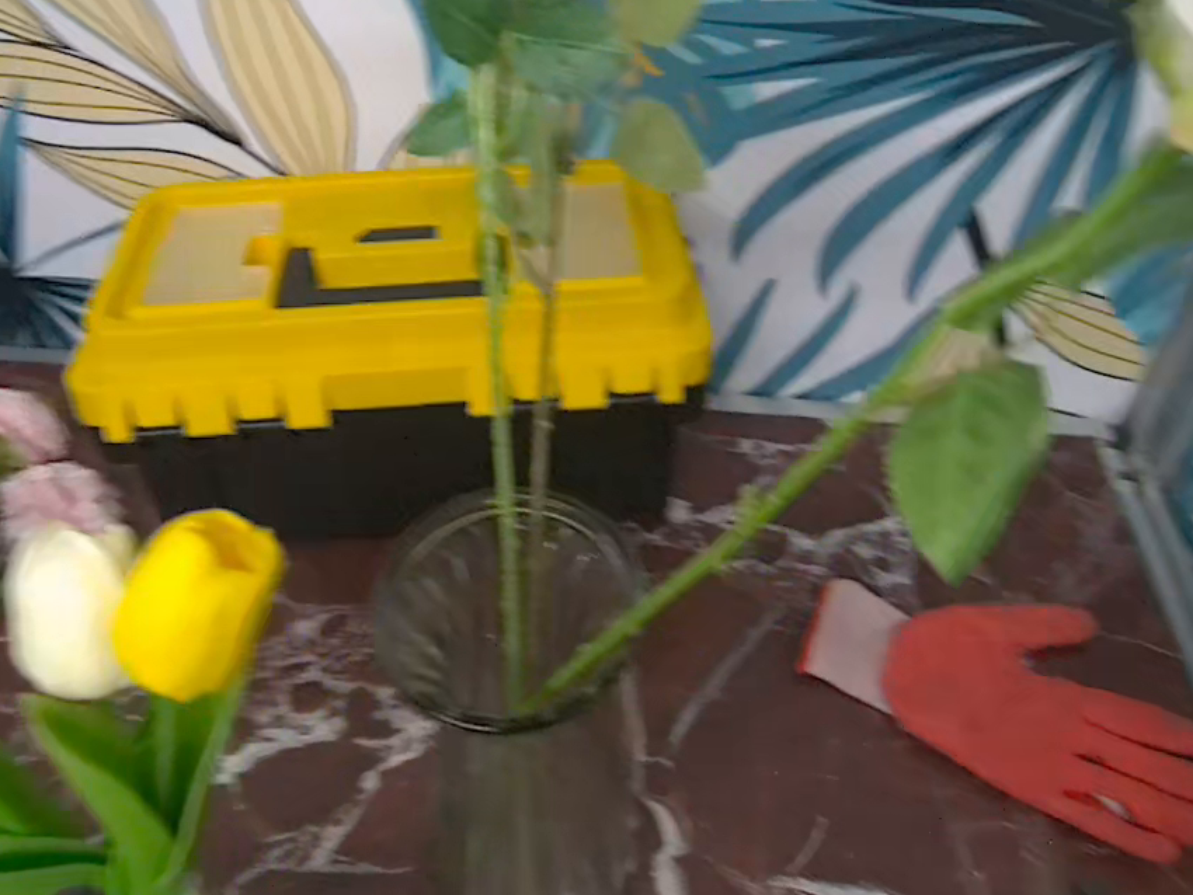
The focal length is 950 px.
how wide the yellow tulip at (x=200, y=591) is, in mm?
34 mm.
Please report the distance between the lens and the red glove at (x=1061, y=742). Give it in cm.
52.2 cm.
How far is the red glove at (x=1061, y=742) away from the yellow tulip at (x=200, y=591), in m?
0.484 m.
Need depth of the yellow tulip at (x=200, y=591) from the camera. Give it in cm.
22.6 cm.
